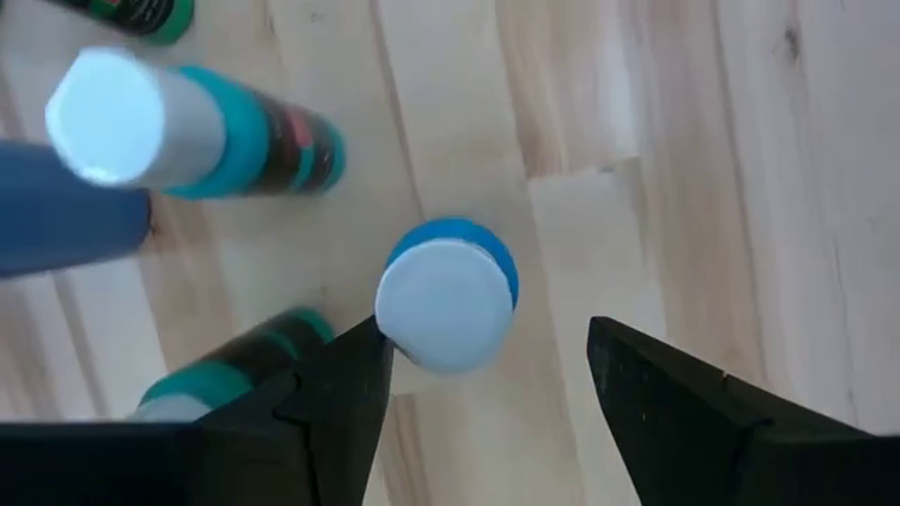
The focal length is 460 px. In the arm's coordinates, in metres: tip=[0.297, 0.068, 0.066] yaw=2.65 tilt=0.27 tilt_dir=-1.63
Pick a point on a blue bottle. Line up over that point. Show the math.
Blue bottle: pixel (449, 301)
Spot straight below the gripper: (494, 332)
Offset right in the picture ≈ -0.008 m
Offset up in the picture ≈ 0.011 m
Picture right, in the arm's axes = (cos(yaw), sin(yaw)) = (cos(2.65), sin(2.65)) = (-0.882, 0.472)
Picture up, in the arm's axes = (-sin(yaw), cos(yaw)) = (-0.472, -0.882)
Move = offset right × picture right + offset up × picture up = -0.008 × (-0.882, 0.472) + 0.011 × (-0.472, -0.882) = (0.002, -0.013) m
New position = tip + move = (0.297, 0.068) + (0.002, -0.013) = (0.299, 0.055) m
Distance to move = √(0.002² + (-0.013)²) = 0.013 m
Lined up before the move (within 0.02 m)? 0.013 < 0.02, so yes
